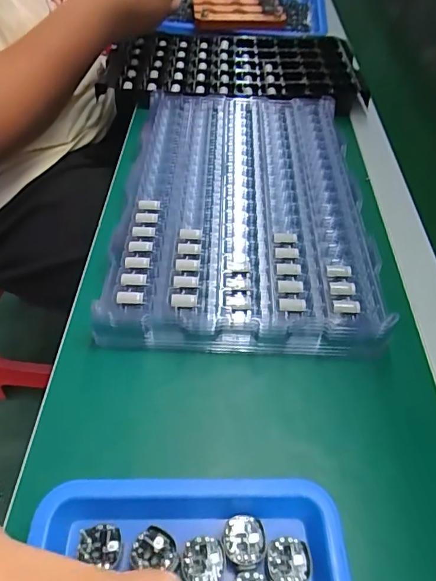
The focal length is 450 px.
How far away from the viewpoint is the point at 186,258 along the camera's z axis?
0.397 meters

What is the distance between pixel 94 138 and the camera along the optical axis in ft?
2.335

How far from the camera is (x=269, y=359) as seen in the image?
1.191 feet

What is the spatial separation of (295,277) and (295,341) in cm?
5.7

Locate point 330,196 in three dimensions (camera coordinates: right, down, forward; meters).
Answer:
(0.117, -0.098, 0.472)

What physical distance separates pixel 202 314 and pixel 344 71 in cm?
46.7

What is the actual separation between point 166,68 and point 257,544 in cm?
61.9

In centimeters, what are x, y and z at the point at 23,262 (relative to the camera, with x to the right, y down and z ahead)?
(-26.3, -3.8, 61.3)

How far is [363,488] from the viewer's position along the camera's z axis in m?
0.313

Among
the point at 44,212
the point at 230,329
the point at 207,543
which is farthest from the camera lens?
the point at 44,212

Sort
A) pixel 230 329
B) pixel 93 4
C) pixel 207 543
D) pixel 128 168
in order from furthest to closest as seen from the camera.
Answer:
pixel 93 4
pixel 128 168
pixel 230 329
pixel 207 543

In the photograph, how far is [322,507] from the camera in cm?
26.6

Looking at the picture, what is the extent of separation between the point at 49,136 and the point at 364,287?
19.35 inches

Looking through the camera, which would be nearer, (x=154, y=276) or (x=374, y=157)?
(x=154, y=276)

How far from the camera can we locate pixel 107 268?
1.264 ft

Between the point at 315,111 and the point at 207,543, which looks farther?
the point at 315,111

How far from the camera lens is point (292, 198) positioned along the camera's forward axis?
18.20 inches

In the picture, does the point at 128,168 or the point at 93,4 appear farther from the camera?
the point at 93,4

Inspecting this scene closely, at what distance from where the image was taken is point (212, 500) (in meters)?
0.272

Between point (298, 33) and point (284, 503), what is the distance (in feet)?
2.311

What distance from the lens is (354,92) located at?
615mm

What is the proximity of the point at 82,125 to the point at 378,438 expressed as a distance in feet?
1.939

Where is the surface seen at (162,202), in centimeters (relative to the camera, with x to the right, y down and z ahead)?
(-5.6, -8.8, 45.2)
